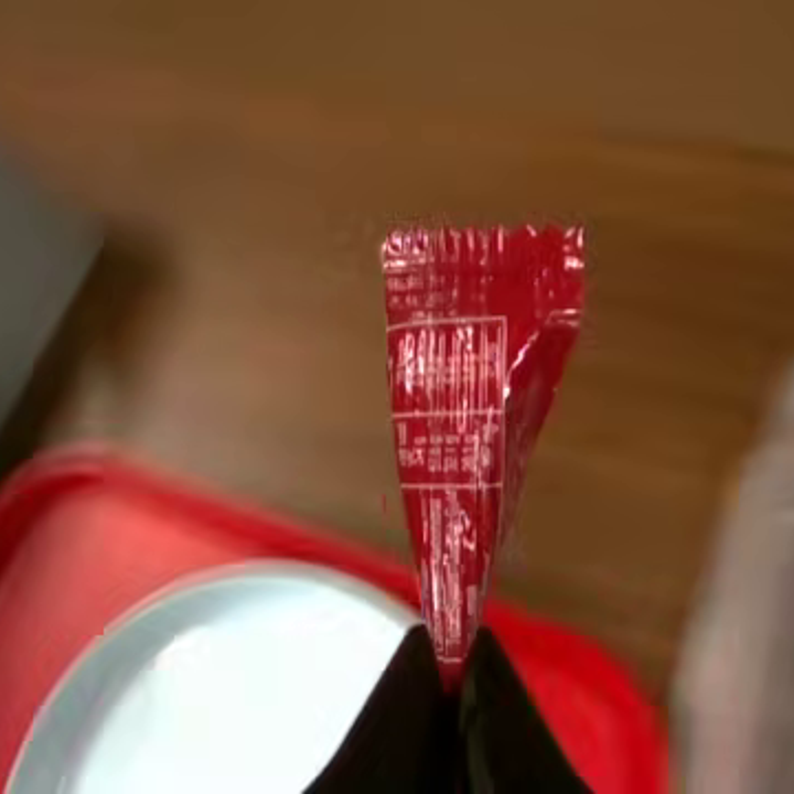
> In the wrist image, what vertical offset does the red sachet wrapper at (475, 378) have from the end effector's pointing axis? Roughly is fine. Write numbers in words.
four centimetres up
